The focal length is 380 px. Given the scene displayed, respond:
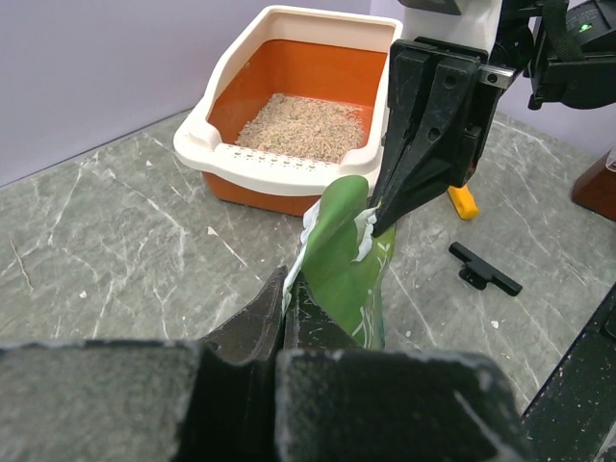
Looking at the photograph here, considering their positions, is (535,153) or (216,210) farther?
(535,153)

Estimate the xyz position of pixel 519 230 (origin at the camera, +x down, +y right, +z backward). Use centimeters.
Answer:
(-0.4, 30.7, -54.0)

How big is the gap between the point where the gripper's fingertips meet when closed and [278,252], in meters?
0.362

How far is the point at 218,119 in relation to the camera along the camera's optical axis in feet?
1.746

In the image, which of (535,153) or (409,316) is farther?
(535,153)

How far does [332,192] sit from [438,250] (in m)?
0.392

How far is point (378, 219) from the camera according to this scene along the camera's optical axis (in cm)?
26.4

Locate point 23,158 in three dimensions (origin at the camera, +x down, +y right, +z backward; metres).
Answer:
(-0.122, -0.458, -0.602)

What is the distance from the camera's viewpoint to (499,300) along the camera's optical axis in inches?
18.31

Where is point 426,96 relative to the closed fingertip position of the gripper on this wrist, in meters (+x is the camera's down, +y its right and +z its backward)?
(-0.109, 0.086, -0.100)

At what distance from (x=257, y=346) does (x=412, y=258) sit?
0.456 metres

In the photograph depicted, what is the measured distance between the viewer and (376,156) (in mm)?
448

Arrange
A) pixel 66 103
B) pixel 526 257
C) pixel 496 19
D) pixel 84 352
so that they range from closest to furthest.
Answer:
pixel 84 352, pixel 496 19, pixel 526 257, pixel 66 103

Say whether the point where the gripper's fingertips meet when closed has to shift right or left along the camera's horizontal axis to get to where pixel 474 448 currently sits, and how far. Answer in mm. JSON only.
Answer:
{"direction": "right", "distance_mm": 19}

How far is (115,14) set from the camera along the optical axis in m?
0.576

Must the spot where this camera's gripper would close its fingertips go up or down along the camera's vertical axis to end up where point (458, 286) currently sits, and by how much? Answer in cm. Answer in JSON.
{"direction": "down", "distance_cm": 5.0}

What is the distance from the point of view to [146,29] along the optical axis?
62.1cm

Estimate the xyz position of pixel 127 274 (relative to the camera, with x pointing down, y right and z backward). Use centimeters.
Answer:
(5.3, -23.1, -48.4)

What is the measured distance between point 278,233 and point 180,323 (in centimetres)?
17.7

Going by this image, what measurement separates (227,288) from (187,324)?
0.213 ft

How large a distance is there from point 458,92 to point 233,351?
0.720ft

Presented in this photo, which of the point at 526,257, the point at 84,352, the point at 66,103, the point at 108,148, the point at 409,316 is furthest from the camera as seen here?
the point at 108,148

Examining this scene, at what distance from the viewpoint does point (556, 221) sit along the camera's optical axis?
1.812 feet

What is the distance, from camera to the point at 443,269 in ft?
1.625

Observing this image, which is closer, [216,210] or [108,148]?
[216,210]

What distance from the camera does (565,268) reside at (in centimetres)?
49.8

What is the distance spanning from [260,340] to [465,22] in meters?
0.234
